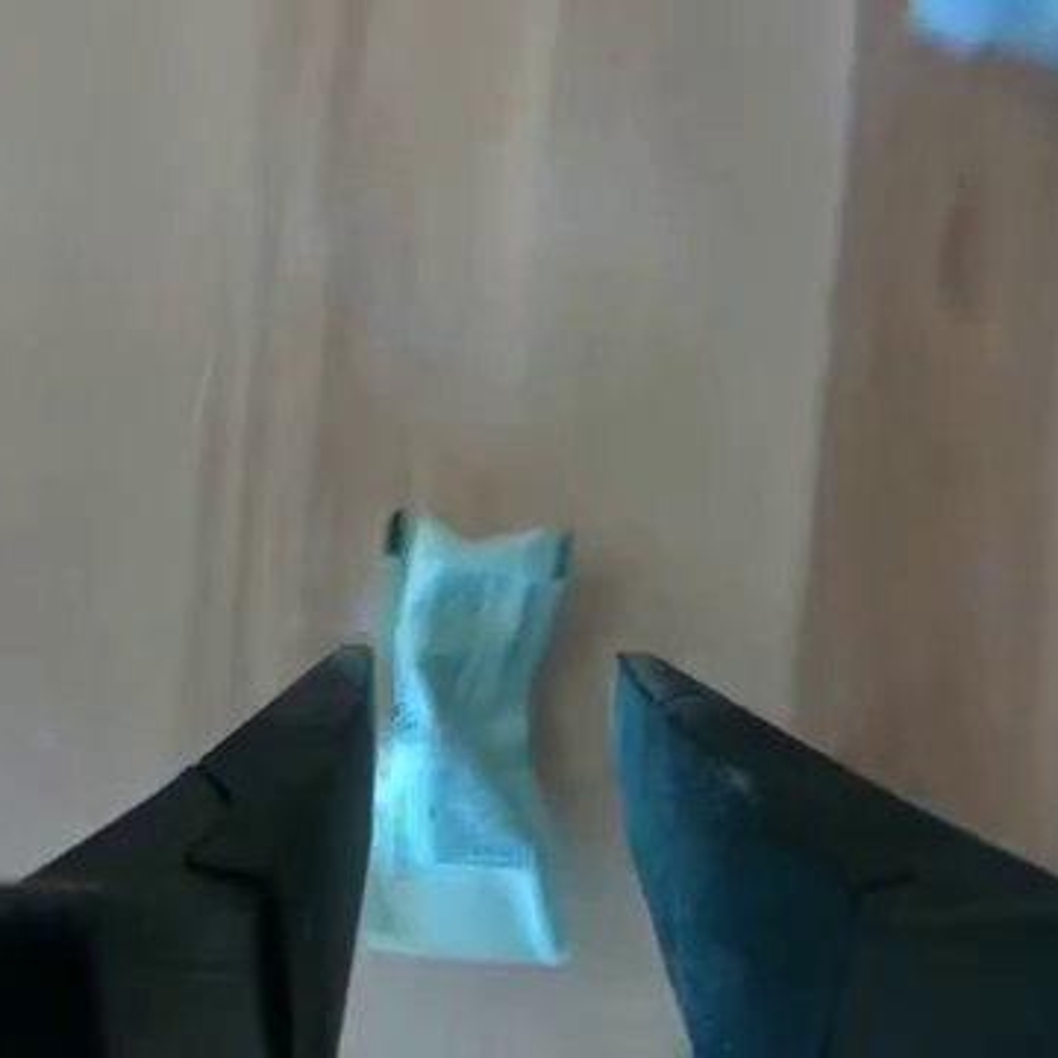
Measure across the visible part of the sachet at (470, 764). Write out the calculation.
Physical span ≈ 5.8 cm
Opposite edges: (461, 960), (481, 537)
Span in the image = √((481 - 461)² + (960 - 537)²) = 423 px
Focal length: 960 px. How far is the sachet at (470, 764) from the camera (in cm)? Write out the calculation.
Distance from the camera = focal length · physical span / span in the image = 960 · 5.8 / 423 = 13.2 cm
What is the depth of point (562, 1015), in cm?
13.6
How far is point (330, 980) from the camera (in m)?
0.08
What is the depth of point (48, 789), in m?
0.14
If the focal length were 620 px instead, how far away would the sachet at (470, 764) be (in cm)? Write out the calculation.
Distance from the camera = focal length · physical span / span in the image = 620 · 5.8 / 423 = 8.5 cm
